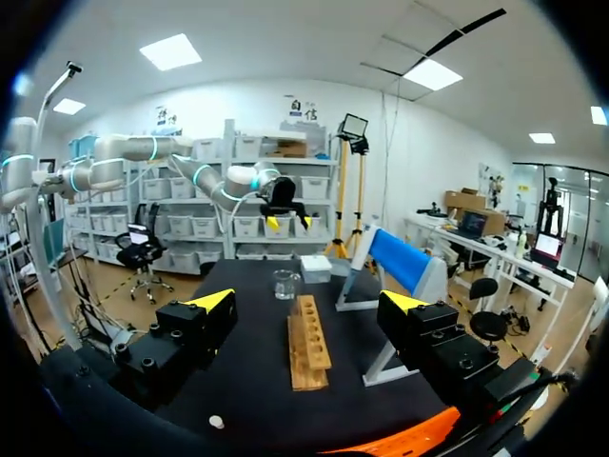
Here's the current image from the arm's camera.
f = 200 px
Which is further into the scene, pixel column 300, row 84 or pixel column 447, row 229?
pixel column 300, row 84
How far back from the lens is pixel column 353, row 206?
around 2.61 metres
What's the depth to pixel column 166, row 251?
around 1.94 metres
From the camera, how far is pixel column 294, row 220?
around 2.11 metres
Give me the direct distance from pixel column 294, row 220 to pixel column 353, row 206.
around 0.91 metres
